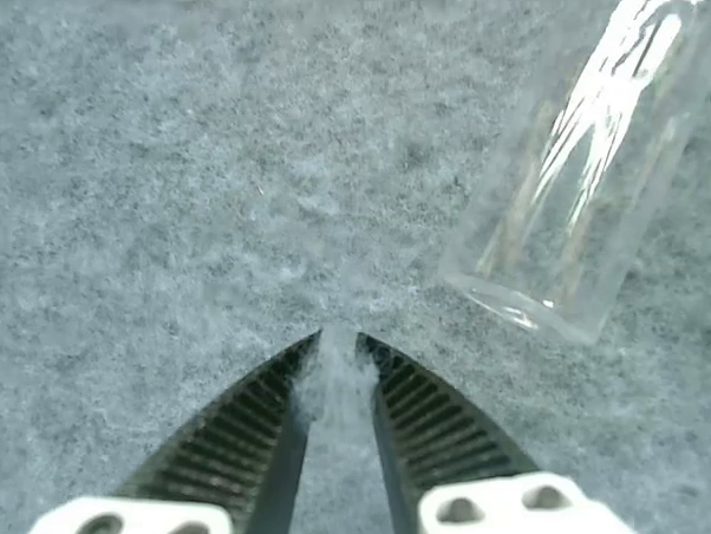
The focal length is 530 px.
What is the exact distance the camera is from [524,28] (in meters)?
0.16

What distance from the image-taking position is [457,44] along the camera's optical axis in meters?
0.17

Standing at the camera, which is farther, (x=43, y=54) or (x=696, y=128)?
(x=43, y=54)

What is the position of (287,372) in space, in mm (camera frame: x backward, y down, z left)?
(-115, 23, 15)

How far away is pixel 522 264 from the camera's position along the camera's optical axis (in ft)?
0.50

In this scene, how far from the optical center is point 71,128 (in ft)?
0.61

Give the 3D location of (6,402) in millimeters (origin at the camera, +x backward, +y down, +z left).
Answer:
(-173, 44, 114)

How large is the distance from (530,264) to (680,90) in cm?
6.5

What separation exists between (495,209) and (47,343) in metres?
0.15

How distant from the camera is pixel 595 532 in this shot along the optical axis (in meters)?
0.07

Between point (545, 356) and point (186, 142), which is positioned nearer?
point (545, 356)

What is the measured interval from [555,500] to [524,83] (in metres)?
0.12

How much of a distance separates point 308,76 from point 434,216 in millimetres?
63

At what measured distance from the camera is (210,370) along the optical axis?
6.43 inches

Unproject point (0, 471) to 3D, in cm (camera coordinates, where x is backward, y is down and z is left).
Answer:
(-17.0, 6.6, 11.4)

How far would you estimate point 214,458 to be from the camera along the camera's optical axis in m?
0.09

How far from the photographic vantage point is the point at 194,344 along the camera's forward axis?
0.17m

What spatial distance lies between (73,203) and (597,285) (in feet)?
0.55

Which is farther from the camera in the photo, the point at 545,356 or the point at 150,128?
the point at 150,128

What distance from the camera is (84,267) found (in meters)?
0.18

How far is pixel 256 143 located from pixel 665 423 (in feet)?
0.47
